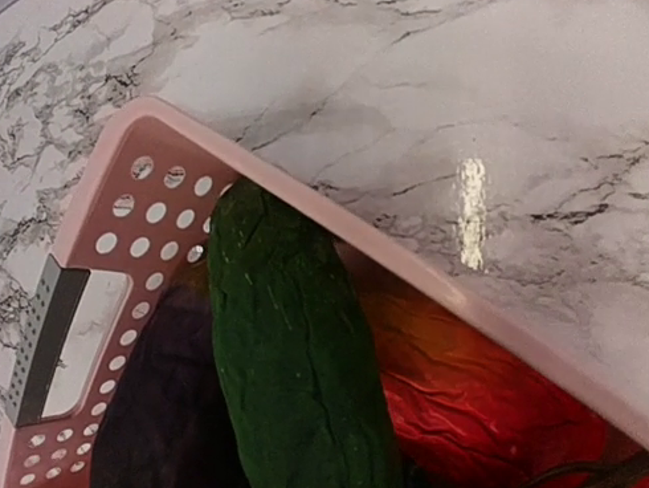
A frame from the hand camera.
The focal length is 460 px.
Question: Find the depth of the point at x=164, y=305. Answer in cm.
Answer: ~16.8 centimetres

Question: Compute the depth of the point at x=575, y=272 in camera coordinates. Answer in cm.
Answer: ~15.1 centimetres

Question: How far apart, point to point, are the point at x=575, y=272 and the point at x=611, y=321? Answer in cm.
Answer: ~2.3 centimetres

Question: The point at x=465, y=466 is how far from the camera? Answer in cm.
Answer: ~11.7 centimetres

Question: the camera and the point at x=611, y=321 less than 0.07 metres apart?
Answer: no

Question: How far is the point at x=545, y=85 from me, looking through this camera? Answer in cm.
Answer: ~15.9 centimetres

